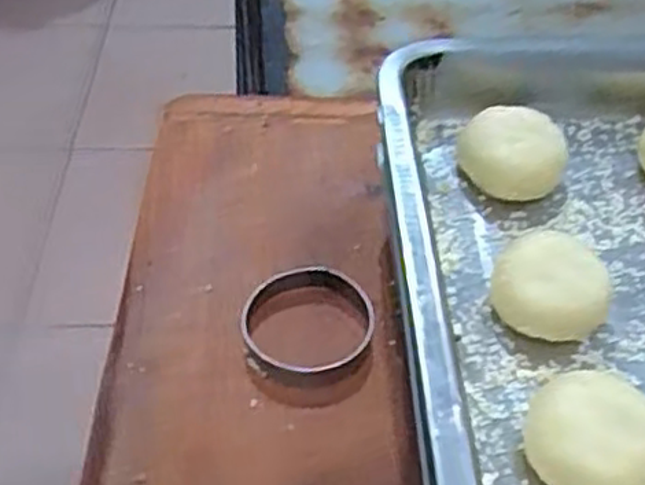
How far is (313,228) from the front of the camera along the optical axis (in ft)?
1.710

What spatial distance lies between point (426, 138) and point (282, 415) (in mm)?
166

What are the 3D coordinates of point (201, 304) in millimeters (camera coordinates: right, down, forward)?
(-65, 33, 474)

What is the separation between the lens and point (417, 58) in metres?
0.461

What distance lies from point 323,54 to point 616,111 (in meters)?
0.357

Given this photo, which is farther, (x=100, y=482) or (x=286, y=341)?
(x=286, y=341)

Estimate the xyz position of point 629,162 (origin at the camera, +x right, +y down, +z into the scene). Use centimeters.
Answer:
(16.6, -4.3, 46.7)

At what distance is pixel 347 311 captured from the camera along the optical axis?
1.524 ft

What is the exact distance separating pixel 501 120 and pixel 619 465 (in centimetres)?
18.7

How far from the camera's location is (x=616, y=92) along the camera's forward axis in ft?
1.597

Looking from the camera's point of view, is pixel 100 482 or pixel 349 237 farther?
pixel 349 237

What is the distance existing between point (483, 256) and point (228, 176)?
19.6 cm

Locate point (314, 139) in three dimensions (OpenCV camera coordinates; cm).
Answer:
(-0.5, -6.8, 57.8)

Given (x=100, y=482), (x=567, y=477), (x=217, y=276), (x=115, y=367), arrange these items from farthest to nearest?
(x=217, y=276)
(x=115, y=367)
(x=100, y=482)
(x=567, y=477)

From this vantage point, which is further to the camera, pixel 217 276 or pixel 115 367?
pixel 217 276

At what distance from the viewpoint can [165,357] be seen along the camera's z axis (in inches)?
17.61

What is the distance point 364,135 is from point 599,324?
0.243 m

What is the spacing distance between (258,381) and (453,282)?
4.34 inches

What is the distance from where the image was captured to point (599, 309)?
0.377m

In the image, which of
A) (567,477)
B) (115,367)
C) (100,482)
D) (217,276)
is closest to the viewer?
(567,477)

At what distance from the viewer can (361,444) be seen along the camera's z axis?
407mm

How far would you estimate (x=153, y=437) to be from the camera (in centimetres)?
41.5

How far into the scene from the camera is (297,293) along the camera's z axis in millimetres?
469
